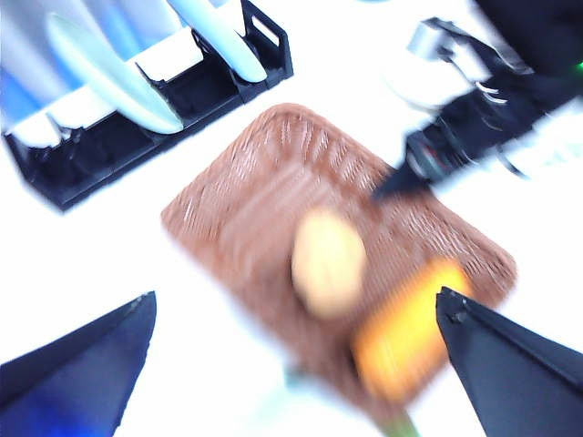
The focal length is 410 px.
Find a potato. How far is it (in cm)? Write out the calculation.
Position in the image: (328, 259)
Edge pixels: (291, 259), (365, 269)
Span in pixels = √((365 - 291)² + (269 - 259)²) = 75 px
Physical span ≈ 7.9 cm
Depth = focal length · physical span / span in pixels = 410 · 7.9 / 75 = 43.2 cm
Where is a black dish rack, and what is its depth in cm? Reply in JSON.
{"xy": [100, 151], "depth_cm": 60.2}
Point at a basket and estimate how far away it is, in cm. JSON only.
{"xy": [274, 182], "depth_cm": 53.8}
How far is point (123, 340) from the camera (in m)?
0.093
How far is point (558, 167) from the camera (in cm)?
53.7
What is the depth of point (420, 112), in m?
0.600
